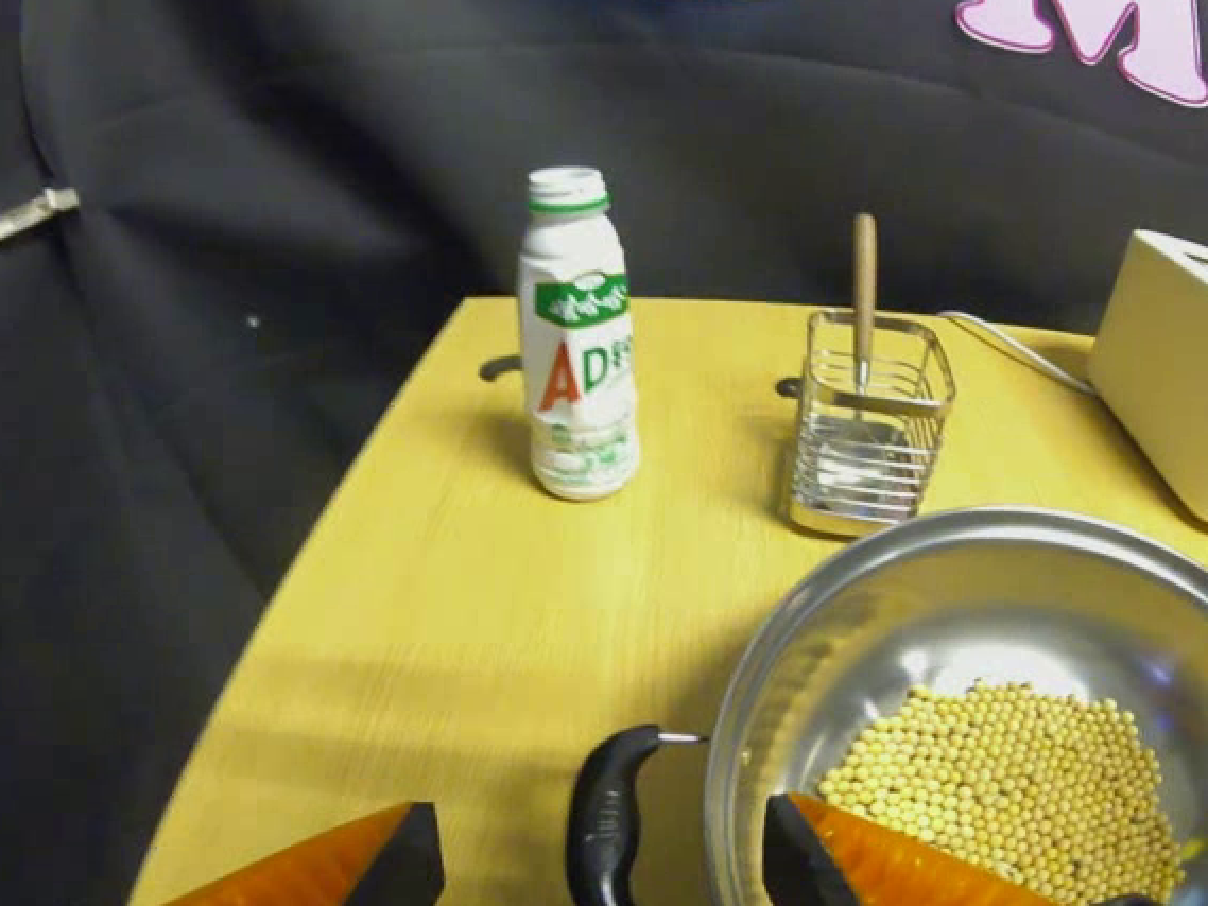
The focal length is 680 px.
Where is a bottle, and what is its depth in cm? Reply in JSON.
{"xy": [572, 253], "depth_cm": 29.1}
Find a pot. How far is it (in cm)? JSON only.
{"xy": [996, 593], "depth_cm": 25.8}
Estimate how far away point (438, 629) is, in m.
0.299
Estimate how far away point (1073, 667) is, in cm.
24.8
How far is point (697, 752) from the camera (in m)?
0.251
